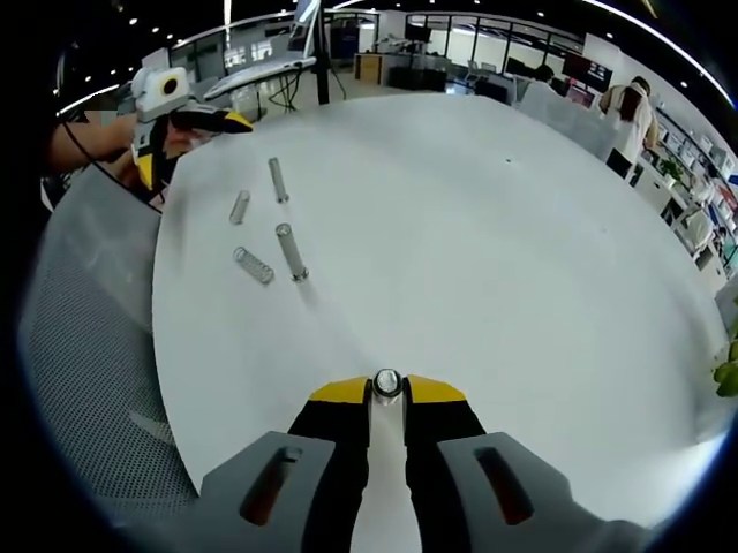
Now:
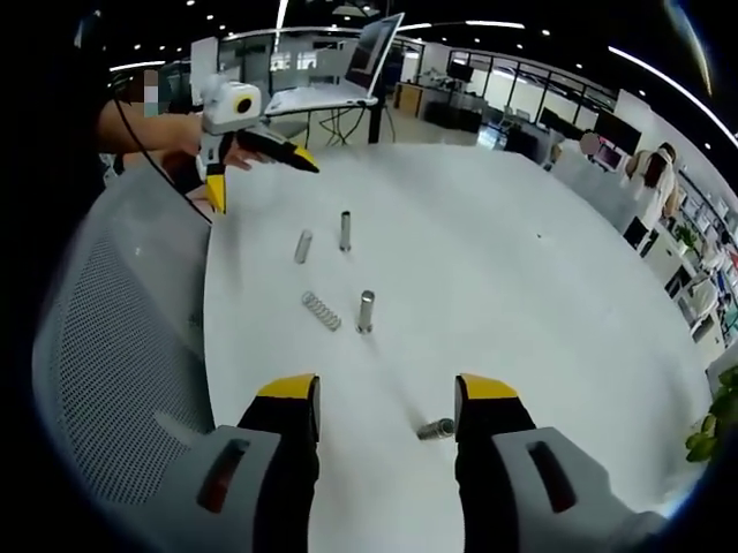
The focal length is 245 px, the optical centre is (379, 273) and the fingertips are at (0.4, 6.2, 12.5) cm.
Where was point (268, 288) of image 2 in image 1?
[206, 256]
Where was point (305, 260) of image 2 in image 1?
[241, 221]
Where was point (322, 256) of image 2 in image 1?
[259, 212]
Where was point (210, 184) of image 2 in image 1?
[140, 165]
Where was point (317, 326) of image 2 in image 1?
[249, 282]
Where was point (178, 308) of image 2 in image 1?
[134, 298]
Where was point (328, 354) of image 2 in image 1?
[262, 309]
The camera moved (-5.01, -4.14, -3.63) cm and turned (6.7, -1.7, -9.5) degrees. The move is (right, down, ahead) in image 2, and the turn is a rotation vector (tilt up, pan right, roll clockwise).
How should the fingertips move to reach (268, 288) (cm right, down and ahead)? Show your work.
In image 1: (206, 256)
Lens distortion: too large to triangulate
Depth by eye ≈ 26.9 cm
Right of the camera ≈ -13.2 cm
Down from the camera ≈ 1.8 cm
From the fingertips = (right, down, depth) − fingertips = (-13.2, 1.8, 26.9) − (0.4, 6.2, 12.5) = (-13.6, -4.4, 14.4) cm
Between the fingers? no
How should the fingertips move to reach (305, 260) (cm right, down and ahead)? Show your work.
In image 1: (241, 221)
Lens distortion: too large to triangulate
Depth by eye ≈ 30.3 cm
Right of the camera ≈ -9.5 cm
Down from the camera ≈ -1.6 cm
From the fingertips = (right, down, depth) − fingertips = (-9.5, -1.6, 30.3) − (0.4, 6.2, 12.5) = (-9.9, -7.8, 17.8) cm
Between the fingers? no
